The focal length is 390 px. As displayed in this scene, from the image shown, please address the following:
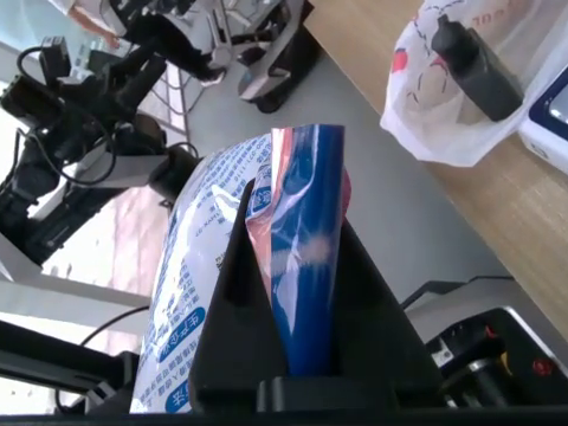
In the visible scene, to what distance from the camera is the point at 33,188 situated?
0.536 m

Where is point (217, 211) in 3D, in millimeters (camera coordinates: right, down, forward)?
(-24, -1, 138)

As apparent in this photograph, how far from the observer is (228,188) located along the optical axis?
142mm

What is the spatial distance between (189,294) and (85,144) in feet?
1.659

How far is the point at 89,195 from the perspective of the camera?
582 mm

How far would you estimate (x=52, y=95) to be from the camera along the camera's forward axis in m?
0.501

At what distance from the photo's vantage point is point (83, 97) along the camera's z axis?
1.726 feet

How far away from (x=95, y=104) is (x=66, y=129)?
0.176ft

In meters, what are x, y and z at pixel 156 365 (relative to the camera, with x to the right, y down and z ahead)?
(-0.041, 0.048, 0.120)

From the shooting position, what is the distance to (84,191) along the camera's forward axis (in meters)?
0.574

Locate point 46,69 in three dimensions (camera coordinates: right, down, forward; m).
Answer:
(-0.318, -0.194, 0.487)

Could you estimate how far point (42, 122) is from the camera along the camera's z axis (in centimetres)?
50.2

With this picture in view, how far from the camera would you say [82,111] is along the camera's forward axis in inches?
20.57

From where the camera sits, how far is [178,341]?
11.9 cm
